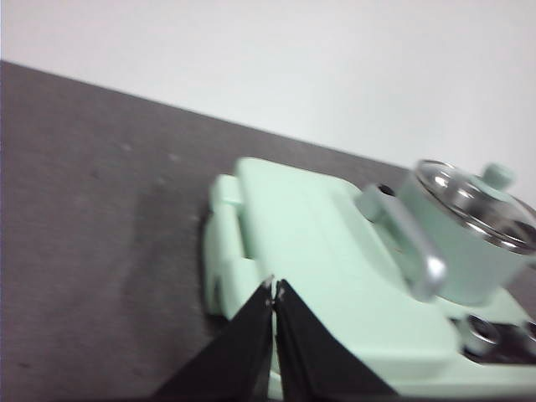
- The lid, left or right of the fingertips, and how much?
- The left-right offset of the lid with respect to the end effector is 22 centimetres right.
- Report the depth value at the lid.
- From the lens, the lid is about 41 centimetres away.
